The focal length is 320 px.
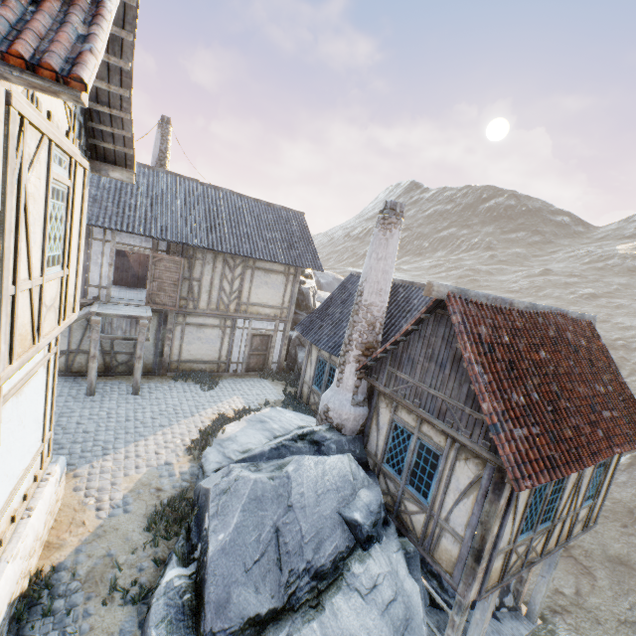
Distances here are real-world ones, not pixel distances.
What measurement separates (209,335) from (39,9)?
12.7 metres

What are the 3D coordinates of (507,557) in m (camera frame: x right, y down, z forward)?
(4.02, 5.09, 6.75)

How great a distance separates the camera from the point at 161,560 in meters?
6.02

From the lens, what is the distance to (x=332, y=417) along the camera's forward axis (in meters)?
9.36

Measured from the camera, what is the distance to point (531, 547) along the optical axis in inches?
284

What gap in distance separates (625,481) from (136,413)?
105ft

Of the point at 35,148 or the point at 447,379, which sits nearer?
the point at 35,148

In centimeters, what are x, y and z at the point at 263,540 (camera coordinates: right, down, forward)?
(-99, 406, 582)

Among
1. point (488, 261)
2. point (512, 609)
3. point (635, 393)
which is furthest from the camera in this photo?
point (488, 261)

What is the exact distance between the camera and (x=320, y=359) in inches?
509

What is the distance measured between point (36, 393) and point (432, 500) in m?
8.09

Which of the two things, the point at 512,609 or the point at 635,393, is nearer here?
the point at 512,609

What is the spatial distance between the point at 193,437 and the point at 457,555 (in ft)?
25.3

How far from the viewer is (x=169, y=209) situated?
13.4 metres

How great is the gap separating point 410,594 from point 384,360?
4.94 m

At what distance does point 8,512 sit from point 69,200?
490cm

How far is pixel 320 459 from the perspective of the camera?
758 centimetres

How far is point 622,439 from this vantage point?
8.01 m

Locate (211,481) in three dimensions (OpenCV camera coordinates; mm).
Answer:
(-2354, 3602, 7008)

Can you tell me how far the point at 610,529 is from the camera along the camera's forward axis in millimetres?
20406

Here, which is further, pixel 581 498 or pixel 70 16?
pixel 581 498

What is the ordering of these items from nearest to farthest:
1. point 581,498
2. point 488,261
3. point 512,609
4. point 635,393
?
point 581,498, point 512,609, point 635,393, point 488,261

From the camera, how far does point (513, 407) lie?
6.30 metres
